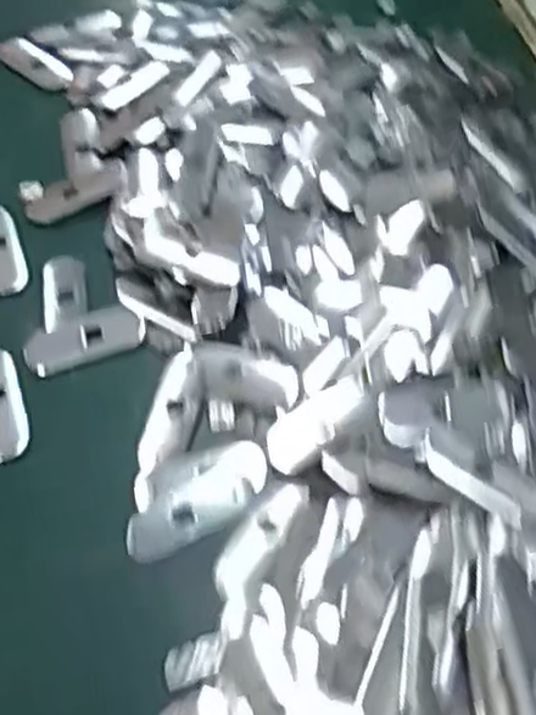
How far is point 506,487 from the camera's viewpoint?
0.337m

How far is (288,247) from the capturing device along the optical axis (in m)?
0.392

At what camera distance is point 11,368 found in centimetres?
39.4

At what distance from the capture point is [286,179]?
409 millimetres

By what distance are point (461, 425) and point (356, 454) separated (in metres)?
0.041

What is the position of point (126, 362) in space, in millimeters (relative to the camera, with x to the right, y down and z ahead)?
(-60, 2, 393)

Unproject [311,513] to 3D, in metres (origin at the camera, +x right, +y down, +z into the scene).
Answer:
(0.016, 0.058, 0.350)

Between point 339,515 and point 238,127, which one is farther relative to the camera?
point 238,127

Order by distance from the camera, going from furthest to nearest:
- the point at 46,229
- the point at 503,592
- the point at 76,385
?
the point at 46,229 → the point at 76,385 → the point at 503,592

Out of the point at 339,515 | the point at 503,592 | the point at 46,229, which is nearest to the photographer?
the point at 503,592

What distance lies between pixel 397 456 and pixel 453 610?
0.063 m

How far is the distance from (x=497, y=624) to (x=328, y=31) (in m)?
0.331

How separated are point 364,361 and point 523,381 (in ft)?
0.207

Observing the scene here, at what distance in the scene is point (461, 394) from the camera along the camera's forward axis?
0.356 m

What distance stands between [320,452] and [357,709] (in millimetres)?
93

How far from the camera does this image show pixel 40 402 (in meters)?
0.388

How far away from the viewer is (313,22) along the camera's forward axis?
0.510 m

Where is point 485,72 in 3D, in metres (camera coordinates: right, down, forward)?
(0.115, -0.151, 0.471)

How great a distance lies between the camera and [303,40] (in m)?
0.497

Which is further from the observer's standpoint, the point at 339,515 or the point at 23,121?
the point at 23,121

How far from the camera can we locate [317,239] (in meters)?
0.394

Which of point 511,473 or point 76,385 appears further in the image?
point 76,385

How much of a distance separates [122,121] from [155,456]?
19.4 centimetres
